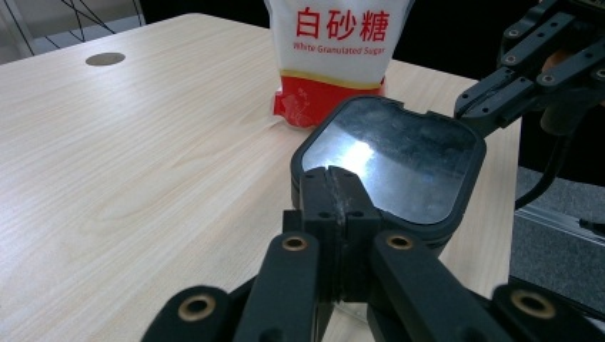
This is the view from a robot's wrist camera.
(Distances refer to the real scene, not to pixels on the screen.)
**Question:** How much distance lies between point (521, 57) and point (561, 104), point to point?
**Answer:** I get 0.044 m.

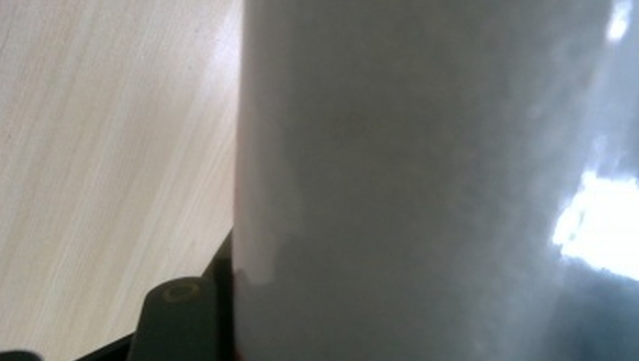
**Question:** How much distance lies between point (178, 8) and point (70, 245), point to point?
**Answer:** I get 0.134 m.

